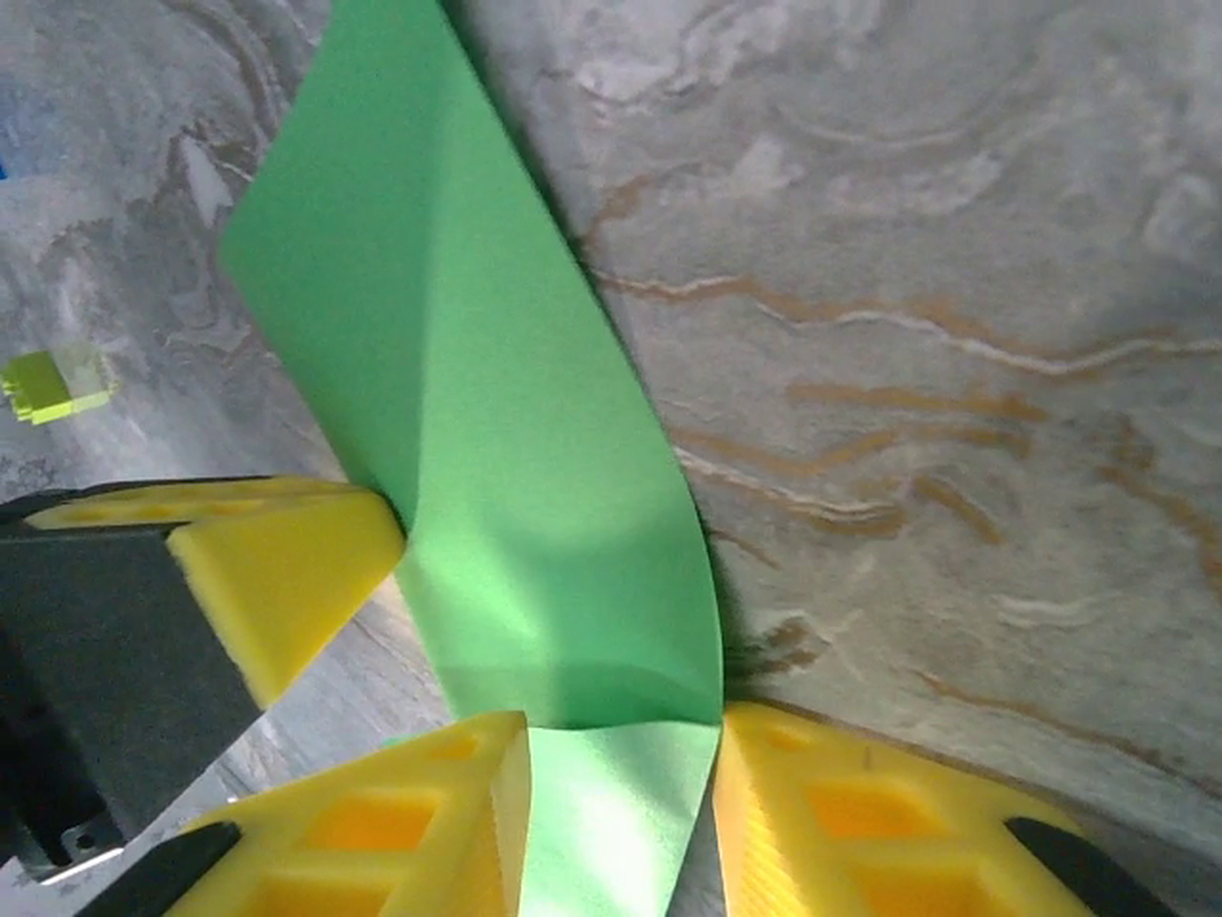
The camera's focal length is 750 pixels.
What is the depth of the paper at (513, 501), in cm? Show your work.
True span ≈ 13.3 cm
Edges: (313, 66), (679, 860)
Apparent span = √((679 - 313)² + (860 - 66)²) = 874 px
Depth = focal length · true span / apparent span = 750 · 13.3 / 874 = 11.4 cm
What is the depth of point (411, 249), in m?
0.106
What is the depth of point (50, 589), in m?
0.122
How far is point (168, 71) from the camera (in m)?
0.149
